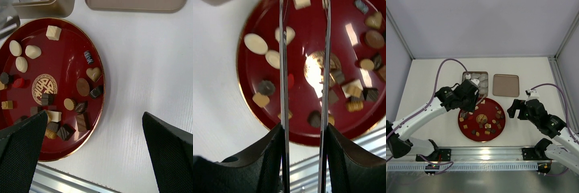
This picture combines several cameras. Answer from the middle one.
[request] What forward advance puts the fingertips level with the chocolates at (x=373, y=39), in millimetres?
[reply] 195 millimetres
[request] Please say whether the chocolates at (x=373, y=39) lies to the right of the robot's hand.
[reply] yep
